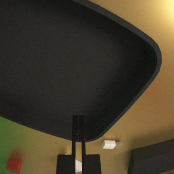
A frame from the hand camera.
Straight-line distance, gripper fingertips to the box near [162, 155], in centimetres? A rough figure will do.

Close to 25 cm.

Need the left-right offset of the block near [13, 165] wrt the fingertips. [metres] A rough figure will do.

Approximately 0.18 m left.

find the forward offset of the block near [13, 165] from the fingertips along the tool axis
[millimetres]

About 30 mm along the axis.

